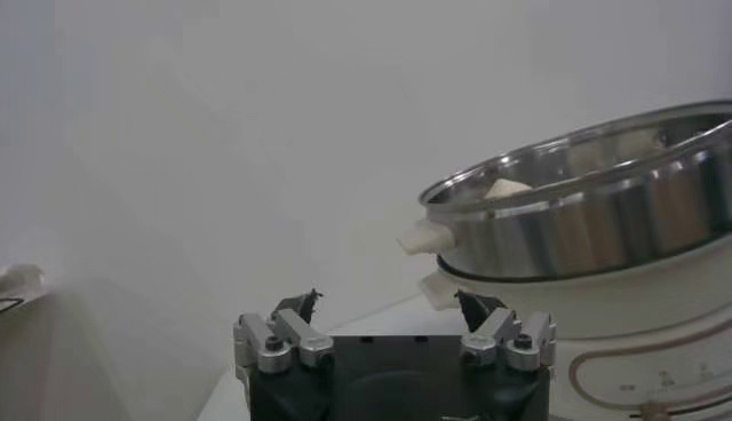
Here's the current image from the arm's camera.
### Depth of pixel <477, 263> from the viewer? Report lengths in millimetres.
roughly 320 millimetres

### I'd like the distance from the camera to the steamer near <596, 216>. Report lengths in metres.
roughly 0.256 metres

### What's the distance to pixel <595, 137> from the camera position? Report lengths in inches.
roughly 17.8 inches

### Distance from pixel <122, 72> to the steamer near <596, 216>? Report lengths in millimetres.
roughly 660 millimetres

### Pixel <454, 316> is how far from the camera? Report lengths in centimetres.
roughly 57.7 centimetres

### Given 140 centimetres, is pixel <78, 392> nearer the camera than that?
yes

